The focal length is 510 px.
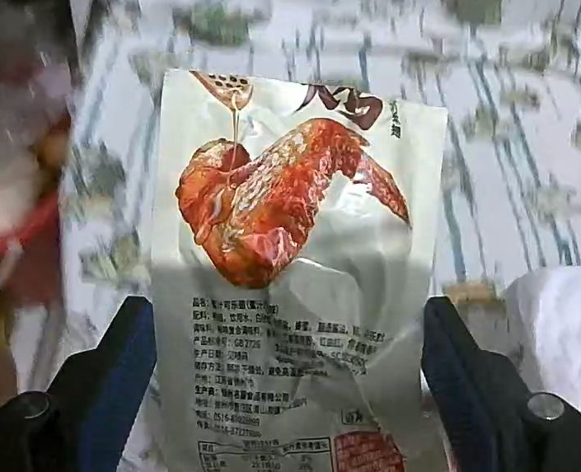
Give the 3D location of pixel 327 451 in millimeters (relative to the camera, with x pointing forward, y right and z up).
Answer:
(117, 9, -53)

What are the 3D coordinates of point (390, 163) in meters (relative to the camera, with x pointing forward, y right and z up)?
(0.114, 0.023, 0.016)

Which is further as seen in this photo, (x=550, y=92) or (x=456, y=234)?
(x=550, y=92)

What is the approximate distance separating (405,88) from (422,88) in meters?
0.015

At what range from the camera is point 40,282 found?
1.597ft

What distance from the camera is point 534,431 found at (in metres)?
0.074

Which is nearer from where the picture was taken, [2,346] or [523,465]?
[523,465]

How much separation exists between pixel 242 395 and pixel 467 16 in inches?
16.34

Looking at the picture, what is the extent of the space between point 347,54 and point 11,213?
0.323 meters

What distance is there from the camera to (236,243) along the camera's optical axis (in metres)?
0.113

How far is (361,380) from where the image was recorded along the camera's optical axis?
0.376ft

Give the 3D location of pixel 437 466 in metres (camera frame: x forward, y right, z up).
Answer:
(0.123, 0.039, -0.063)

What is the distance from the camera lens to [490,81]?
397 millimetres

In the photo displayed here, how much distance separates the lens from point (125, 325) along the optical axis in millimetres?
107

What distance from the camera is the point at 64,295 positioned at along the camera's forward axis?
0.911 feet

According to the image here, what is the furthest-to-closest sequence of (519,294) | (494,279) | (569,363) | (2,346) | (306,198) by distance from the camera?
(2,346), (494,279), (519,294), (569,363), (306,198)

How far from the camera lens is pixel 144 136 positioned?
338 millimetres

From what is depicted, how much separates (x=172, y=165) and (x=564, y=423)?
9.7 cm

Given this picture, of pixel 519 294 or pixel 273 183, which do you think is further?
pixel 519 294

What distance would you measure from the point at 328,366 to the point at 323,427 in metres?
0.016

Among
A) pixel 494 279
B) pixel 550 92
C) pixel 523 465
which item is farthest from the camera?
pixel 550 92

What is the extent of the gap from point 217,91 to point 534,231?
0.923 feet

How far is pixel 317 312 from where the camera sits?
0.113m
